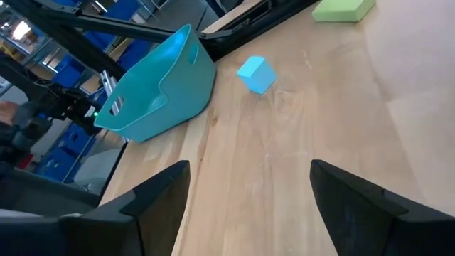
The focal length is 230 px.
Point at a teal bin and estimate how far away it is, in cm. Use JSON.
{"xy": [163, 89], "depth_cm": 28.9}
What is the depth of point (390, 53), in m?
0.194
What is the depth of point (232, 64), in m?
0.368
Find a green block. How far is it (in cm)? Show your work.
Position in the image: (334, 11)
Edge pixels: (313, 11), (367, 11)
Size in the image = 367 - 313 = 54 px
Actual size ~ 6.0 cm
Depth = focal length * actual size / size in the image = 230 * 6.0 / 54 = 25.6 cm
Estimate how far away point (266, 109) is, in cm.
25.3
